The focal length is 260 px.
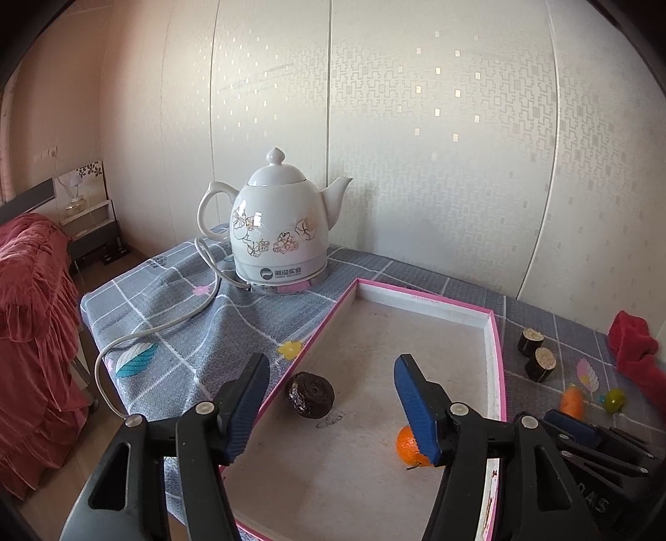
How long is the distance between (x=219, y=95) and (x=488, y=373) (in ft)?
2.61

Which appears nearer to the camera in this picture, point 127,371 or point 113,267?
point 127,371

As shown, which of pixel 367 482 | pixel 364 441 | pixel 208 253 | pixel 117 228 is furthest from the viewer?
pixel 117 228

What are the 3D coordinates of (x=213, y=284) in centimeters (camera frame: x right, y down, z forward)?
(-18.6, -0.8, 37.7)

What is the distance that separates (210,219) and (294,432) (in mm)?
732

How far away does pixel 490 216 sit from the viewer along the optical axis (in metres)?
0.33

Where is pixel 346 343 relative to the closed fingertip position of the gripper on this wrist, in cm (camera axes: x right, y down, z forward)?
(1.7, 2.4, 14.3)

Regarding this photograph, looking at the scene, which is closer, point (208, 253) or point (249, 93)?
point (208, 253)

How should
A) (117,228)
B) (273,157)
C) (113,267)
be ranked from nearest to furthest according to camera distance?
(273,157) < (113,267) < (117,228)

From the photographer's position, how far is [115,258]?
1488 millimetres

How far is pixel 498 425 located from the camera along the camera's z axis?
66mm

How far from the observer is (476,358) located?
24.7cm

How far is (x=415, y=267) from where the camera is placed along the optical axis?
42.5 cm

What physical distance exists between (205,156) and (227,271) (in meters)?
0.46

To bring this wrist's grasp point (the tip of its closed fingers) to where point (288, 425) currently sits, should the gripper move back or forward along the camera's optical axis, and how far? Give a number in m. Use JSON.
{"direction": "forward", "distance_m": 0.059}

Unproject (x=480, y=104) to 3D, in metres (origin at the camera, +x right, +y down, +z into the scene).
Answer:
(0.220, -0.273, 0.252)

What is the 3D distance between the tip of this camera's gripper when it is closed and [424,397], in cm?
6.0

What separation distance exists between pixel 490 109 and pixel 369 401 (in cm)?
41.6

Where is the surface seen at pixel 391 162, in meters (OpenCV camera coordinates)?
(0.100, -0.212, 0.380)

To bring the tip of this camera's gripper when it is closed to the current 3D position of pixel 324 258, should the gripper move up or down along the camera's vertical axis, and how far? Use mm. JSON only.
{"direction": "up", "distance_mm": 83}

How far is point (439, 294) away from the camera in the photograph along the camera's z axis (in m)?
0.36

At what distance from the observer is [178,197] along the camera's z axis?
0.79 meters

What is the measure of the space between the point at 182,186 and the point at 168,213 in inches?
8.66

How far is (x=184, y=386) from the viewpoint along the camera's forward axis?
0.701 ft

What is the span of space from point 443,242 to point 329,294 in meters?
0.21

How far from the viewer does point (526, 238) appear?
30.8 cm

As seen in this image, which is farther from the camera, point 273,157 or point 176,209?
point 176,209
